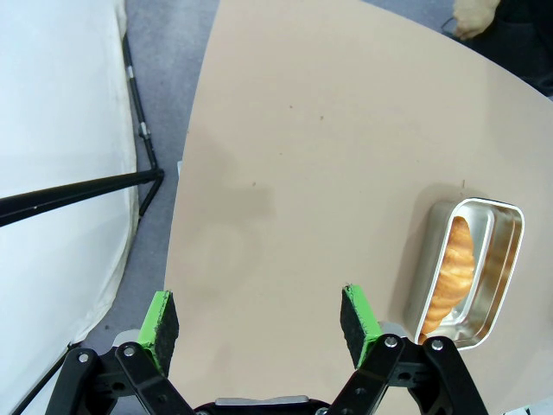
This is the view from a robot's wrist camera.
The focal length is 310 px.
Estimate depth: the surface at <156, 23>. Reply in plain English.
It's 1020 mm away.
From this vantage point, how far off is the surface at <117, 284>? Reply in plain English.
1183 mm, roughly.
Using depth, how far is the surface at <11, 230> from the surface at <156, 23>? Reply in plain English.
Around 928 mm, point to point.
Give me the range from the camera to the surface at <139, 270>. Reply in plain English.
Close to 1211 mm.
